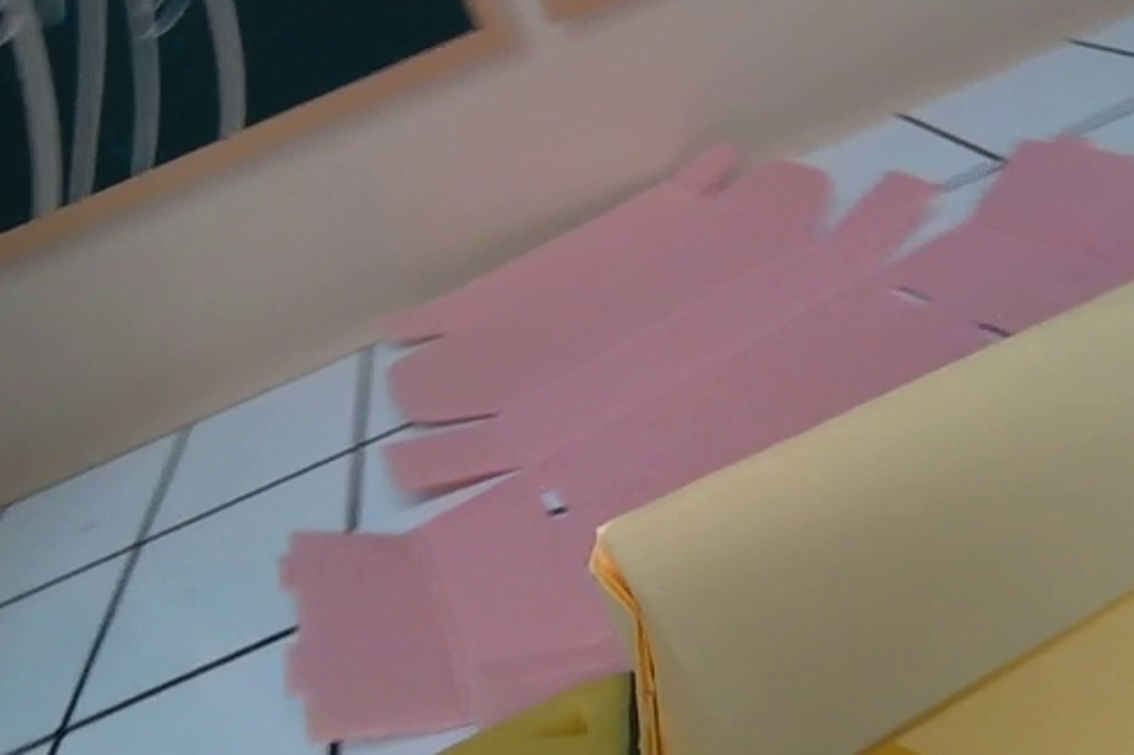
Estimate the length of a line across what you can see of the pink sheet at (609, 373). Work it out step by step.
Real size ≈ 22.7 cm
Endpoints: (401, 486), (928, 201)
Apparent size = √((928 − 401)² + (486 − 201)²) = 599 px
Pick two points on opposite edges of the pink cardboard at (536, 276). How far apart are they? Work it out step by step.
Real size ≈ 18.7 cm
Endpoints: (415, 341), (733, 172)
Apparent size = √((733 − 415)² + (341 − 172)²) = 360 px
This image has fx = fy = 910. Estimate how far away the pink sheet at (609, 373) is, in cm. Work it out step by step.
Distance = focal length × real size / apparent size = 910 × 22.7 / 599 = 34.5 cm
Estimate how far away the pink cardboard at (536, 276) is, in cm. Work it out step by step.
Distance = focal length × real size / apparent size = 910 × 18.7 / 360 = 47.3 cm
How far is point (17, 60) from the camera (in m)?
0.403
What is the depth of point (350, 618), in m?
0.255
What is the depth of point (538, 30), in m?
0.448
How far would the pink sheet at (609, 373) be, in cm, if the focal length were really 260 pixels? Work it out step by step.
Distance = focal length × real size / apparent size = 260 × 22.7 / 599 = 9.9 cm
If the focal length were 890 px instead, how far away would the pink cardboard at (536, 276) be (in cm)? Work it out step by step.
Distance = focal length × real size / apparent size = 890 × 18.7 / 360 = 46.2 cm
